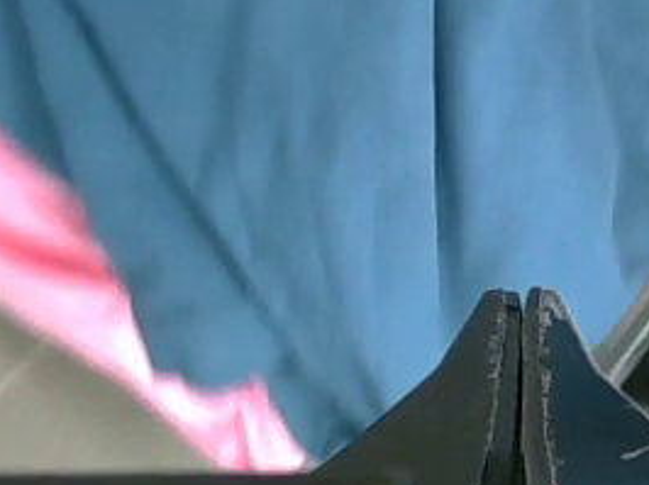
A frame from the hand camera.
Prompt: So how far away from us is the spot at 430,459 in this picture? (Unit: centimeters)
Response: I'd estimate 8.3 centimeters.

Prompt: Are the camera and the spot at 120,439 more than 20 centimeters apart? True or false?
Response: True.

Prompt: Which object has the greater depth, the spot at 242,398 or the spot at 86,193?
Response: It would be the spot at 242,398.

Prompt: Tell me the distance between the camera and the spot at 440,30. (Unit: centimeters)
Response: Maybe 21.4 centimeters.

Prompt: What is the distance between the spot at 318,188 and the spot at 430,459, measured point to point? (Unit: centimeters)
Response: It's about 12.6 centimeters.

